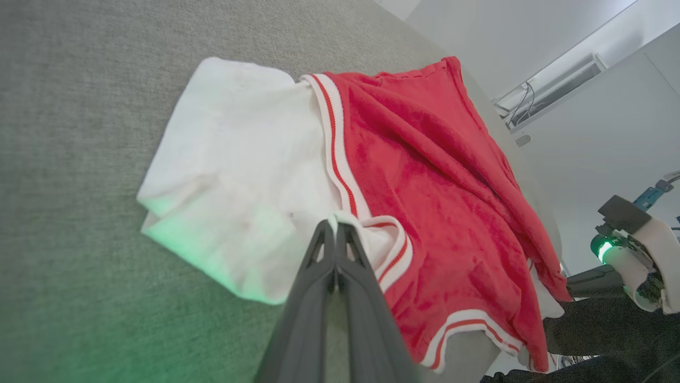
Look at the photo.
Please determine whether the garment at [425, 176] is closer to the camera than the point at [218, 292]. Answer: nope
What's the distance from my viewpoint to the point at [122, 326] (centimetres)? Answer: 8.4 centimetres.
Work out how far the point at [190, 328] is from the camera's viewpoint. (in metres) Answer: Maybe 0.094 metres.
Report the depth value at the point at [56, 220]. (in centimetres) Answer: About 8.4 centimetres.
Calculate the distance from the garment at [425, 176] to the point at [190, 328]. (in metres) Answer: I'd say 0.199 metres.
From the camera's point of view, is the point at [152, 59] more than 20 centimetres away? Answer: nope
